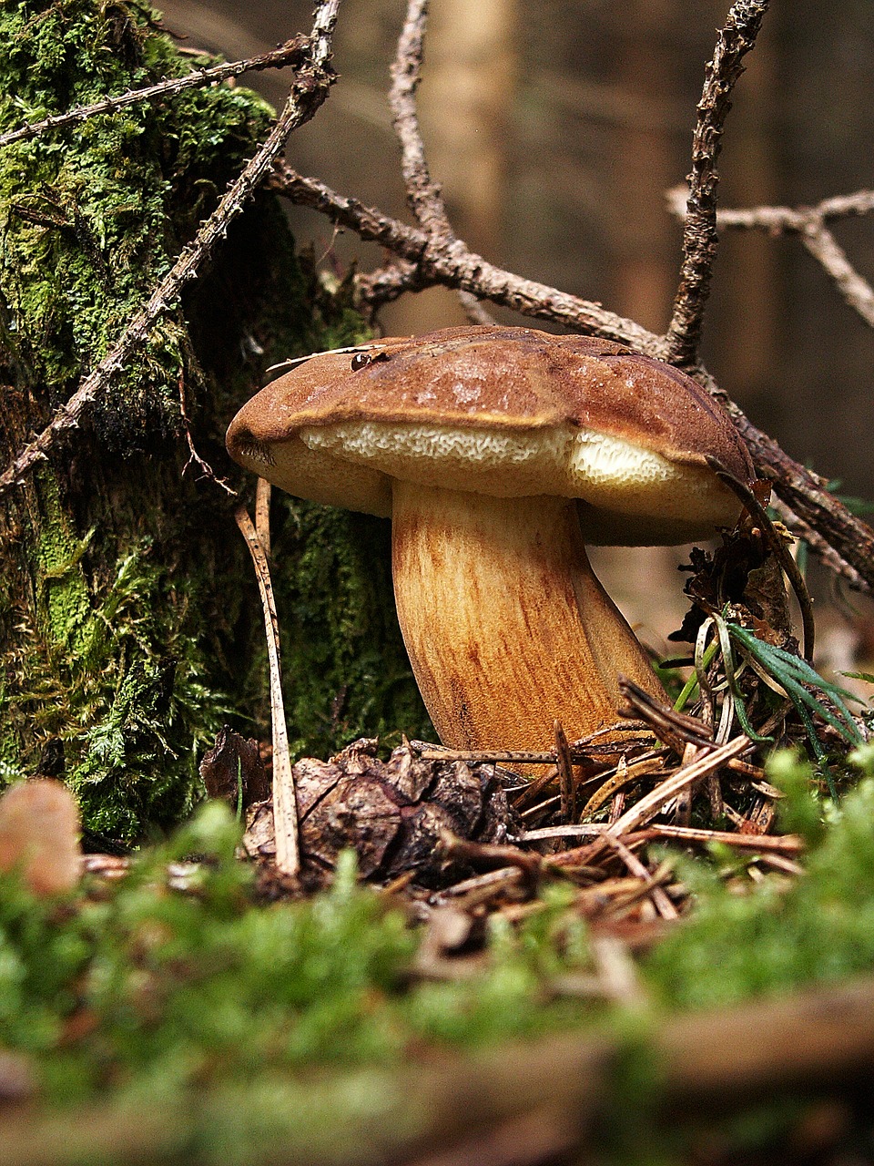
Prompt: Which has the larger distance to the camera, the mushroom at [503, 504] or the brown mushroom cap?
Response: mushroom

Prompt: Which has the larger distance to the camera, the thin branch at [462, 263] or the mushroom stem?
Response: thin branch

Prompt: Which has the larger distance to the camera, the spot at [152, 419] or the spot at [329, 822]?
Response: spot at [152, 419]

